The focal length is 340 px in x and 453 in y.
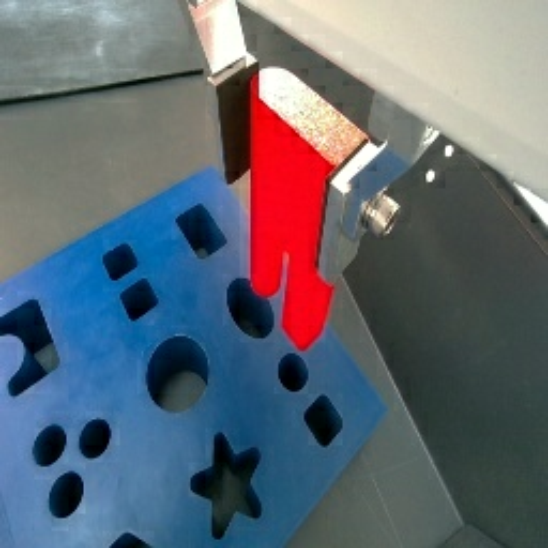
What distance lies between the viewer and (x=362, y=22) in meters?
0.07

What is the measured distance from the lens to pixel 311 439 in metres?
0.23

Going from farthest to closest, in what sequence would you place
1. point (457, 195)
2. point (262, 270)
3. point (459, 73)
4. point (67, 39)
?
point (67, 39), point (457, 195), point (262, 270), point (459, 73)

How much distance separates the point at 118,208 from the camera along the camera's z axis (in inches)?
13.94

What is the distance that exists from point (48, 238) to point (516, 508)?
42.8cm

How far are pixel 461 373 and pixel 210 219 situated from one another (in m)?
0.23

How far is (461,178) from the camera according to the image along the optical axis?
0.25m

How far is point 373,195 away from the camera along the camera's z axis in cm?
10.6

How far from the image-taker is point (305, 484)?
21.5 centimetres

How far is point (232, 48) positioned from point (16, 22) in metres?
0.42

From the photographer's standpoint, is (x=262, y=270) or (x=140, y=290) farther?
(x=140, y=290)

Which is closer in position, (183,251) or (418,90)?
(418,90)

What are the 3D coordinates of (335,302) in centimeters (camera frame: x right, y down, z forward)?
(6.8, 2.2, 33.7)

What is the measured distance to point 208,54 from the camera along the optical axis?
0.12 m

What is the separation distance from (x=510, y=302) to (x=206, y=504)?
223 mm

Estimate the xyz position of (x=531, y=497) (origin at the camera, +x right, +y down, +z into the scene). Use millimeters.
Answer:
(177, 112, 222)

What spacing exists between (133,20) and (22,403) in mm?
384

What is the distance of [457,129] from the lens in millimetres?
65

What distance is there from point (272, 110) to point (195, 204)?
19.0cm

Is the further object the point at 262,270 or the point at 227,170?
the point at 262,270

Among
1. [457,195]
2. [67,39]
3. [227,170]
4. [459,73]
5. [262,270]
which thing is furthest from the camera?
[67,39]

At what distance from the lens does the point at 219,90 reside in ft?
0.42

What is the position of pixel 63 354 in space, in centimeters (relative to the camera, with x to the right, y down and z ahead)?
(-14.2, 4.2, 23.0)
